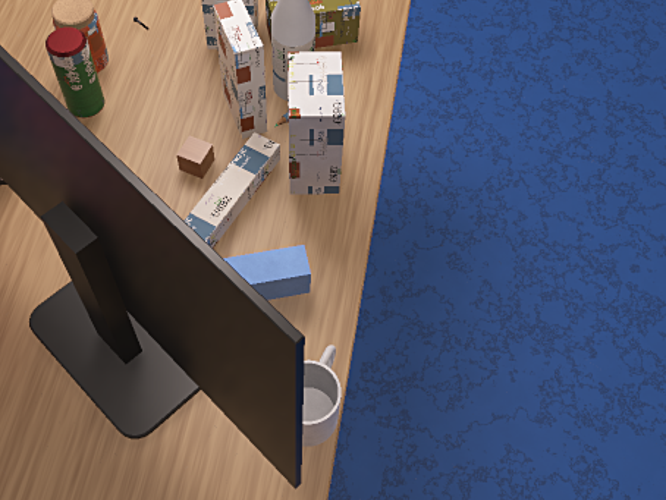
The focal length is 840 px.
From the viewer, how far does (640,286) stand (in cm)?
186.8

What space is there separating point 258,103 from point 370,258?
79.8 cm

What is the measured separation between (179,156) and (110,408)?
34.5cm

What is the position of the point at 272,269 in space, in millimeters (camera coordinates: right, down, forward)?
(-74, 23, 1027)

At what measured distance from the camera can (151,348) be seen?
1.01m

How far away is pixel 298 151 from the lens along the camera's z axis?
105.6cm

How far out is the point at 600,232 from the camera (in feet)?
6.34

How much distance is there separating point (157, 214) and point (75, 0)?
27.76 inches

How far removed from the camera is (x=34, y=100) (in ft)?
2.08

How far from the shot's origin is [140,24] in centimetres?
128.0

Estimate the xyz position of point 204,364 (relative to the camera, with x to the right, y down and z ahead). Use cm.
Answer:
(-11.9, 10.6, 78.4)

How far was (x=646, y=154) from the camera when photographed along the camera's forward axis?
6.721 feet

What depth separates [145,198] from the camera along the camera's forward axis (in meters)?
0.57

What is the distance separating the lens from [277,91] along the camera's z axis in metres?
1.22

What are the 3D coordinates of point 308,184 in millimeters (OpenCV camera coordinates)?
(-33, -88, 1121)
